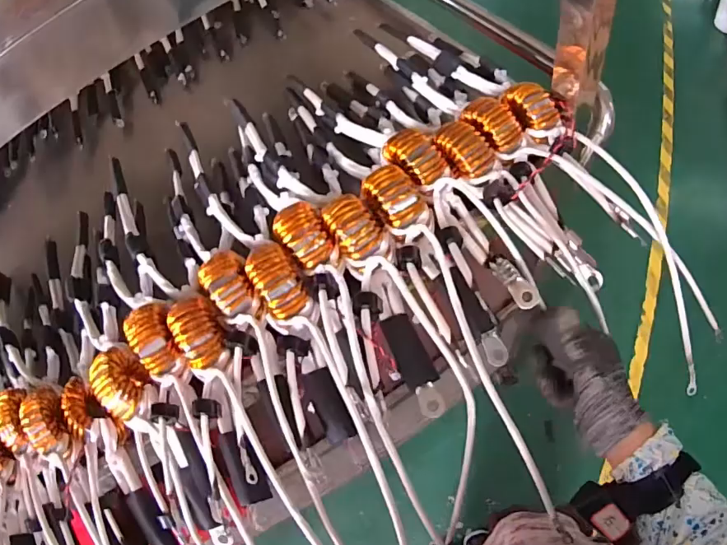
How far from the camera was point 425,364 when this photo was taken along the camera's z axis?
0.436 meters

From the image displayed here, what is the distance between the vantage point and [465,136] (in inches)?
18.99

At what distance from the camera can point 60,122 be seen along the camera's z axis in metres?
0.716

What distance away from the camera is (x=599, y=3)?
1.160 feet

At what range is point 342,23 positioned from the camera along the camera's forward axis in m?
0.755

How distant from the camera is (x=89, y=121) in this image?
2.378ft

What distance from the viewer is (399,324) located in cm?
44.8

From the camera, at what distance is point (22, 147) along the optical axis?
65.3 cm

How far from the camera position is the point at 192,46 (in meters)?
0.744

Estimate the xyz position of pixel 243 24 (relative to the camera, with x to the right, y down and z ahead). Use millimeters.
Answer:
(-205, -407, 755)
